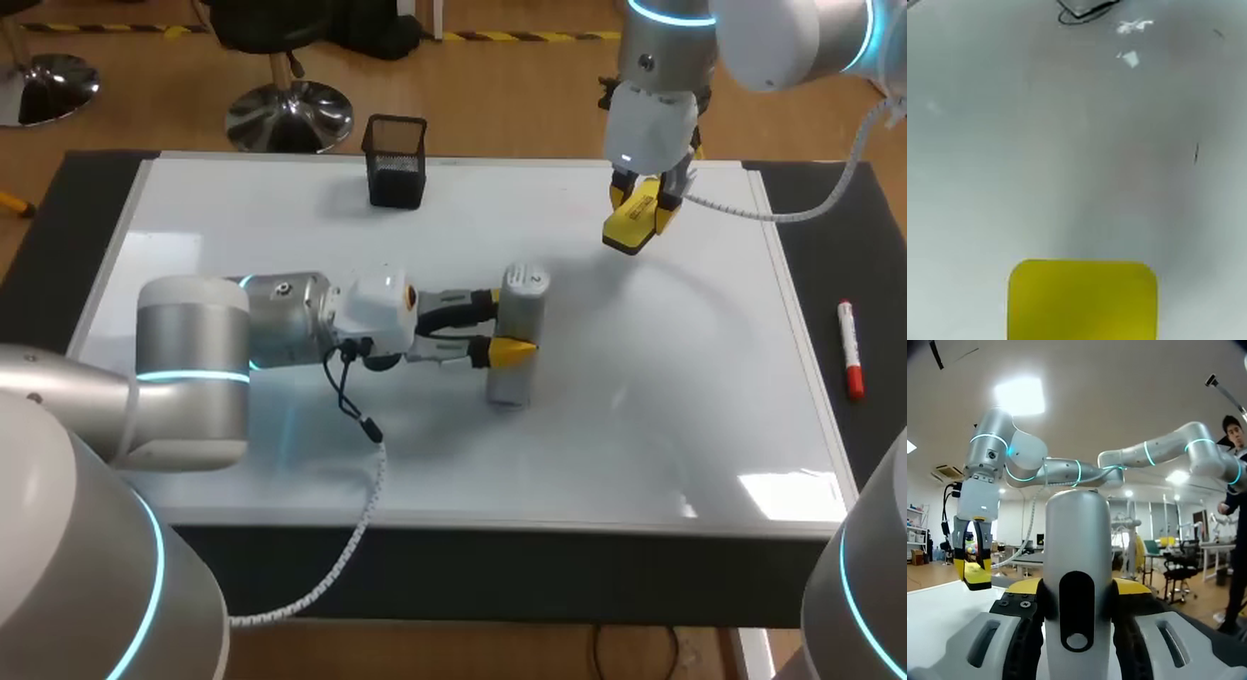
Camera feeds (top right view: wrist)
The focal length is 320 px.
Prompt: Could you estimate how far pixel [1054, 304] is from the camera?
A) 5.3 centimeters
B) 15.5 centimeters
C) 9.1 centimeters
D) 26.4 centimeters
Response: C)

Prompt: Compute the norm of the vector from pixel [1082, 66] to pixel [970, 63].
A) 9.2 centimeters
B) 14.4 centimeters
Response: A)

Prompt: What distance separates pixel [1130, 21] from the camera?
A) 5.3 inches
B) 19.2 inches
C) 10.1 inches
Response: C)

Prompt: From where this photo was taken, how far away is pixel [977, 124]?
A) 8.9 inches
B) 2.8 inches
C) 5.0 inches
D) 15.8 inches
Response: A)

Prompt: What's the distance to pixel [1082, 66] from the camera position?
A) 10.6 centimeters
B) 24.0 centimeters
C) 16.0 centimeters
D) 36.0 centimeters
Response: B)

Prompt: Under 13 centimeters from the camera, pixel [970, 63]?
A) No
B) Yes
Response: A)

